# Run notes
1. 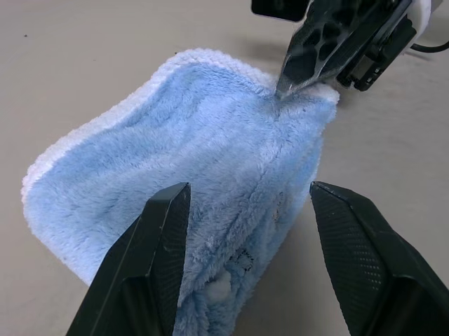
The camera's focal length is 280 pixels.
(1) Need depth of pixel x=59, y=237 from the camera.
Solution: Depth: 0.120 m.
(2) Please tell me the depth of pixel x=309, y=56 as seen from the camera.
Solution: The camera is 0.129 m from pixel x=309, y=56.
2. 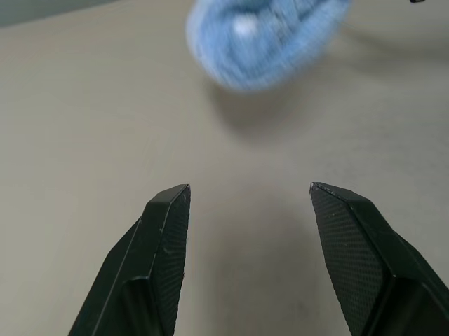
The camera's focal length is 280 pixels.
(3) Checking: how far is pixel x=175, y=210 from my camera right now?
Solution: Estimated at 0.081 m.
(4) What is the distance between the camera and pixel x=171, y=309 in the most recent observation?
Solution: Roughly 0.071 m.
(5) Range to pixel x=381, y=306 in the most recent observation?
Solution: 0.061 m or so.
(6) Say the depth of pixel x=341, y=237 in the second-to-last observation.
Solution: Looks like 0.080 m.
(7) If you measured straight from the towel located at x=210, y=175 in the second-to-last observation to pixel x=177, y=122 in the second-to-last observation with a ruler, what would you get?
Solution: Somewhere around 0.058 m.
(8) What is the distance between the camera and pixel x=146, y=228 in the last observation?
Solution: Looks like 0.070 m.
